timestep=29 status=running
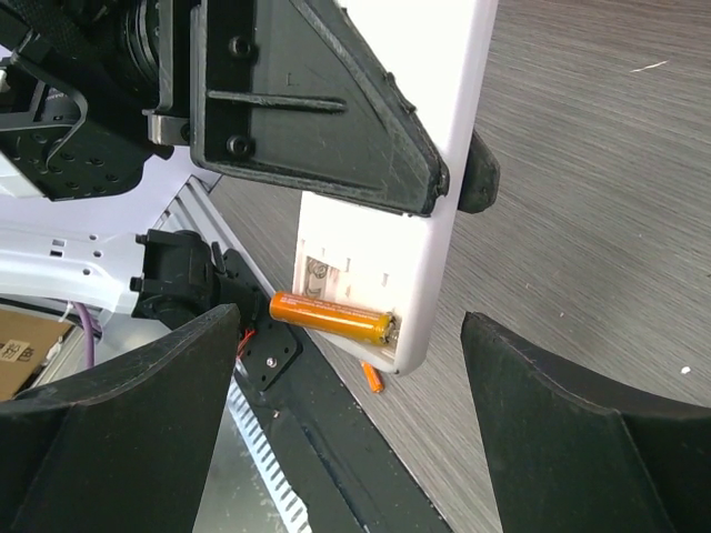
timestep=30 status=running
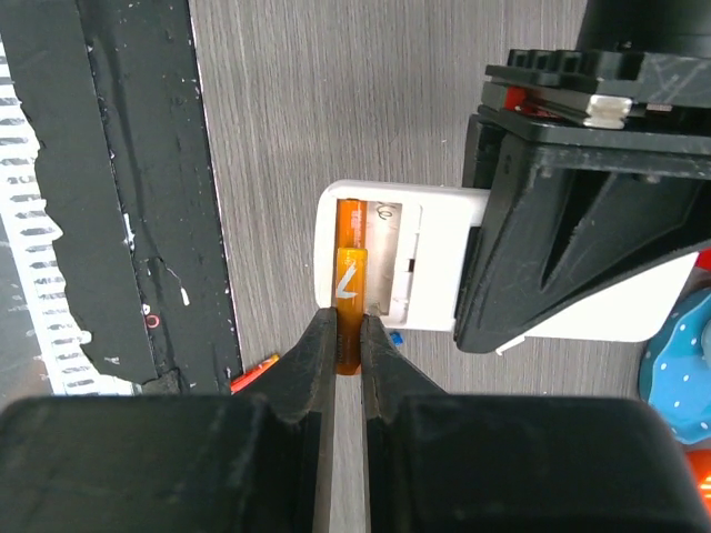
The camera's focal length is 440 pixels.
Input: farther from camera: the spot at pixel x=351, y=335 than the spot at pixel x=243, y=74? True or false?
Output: False
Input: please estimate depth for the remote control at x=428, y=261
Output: About 15.1 cm from the camera.
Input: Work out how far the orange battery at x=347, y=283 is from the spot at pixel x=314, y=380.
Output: They're about 5.9 cm apart.
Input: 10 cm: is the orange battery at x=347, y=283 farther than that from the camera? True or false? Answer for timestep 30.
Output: True
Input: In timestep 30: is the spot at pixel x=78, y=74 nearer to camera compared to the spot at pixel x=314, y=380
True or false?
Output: False
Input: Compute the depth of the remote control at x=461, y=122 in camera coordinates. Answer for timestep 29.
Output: Somewhere near 10.8 cm.
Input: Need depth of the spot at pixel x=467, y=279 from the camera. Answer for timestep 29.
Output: The spot at pixel x=467, y=279 sits about 37.7 cm away.
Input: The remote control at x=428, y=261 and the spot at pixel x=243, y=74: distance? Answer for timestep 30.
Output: Approximately 20.7 cm.
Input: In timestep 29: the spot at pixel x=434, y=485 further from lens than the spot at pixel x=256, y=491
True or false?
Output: False
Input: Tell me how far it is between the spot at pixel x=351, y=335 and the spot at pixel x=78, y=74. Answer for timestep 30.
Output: About 24.1 cm.
